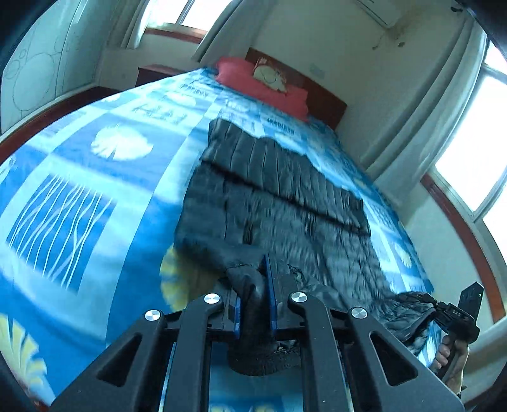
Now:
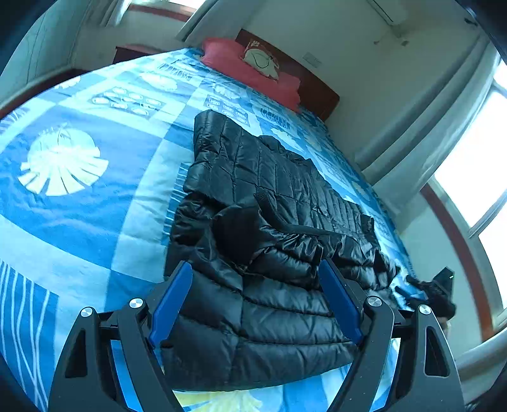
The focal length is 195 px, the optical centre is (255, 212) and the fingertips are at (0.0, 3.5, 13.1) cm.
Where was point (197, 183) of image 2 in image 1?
[207, 156]
